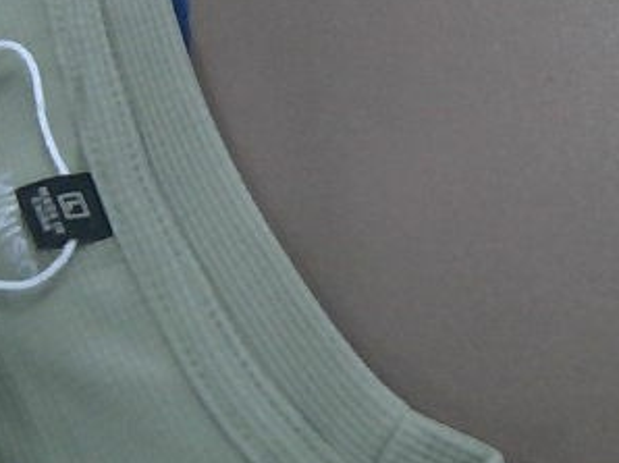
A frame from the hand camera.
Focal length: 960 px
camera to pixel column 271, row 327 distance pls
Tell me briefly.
18.1 centimetres from the camera.

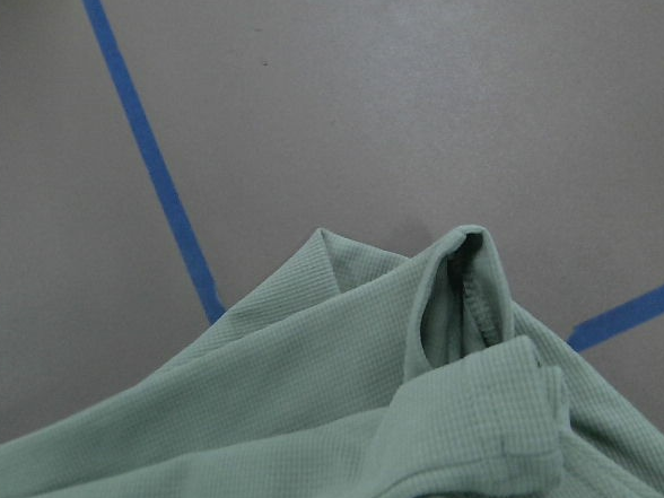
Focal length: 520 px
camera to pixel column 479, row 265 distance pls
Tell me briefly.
20.8 centimetres from the camera.

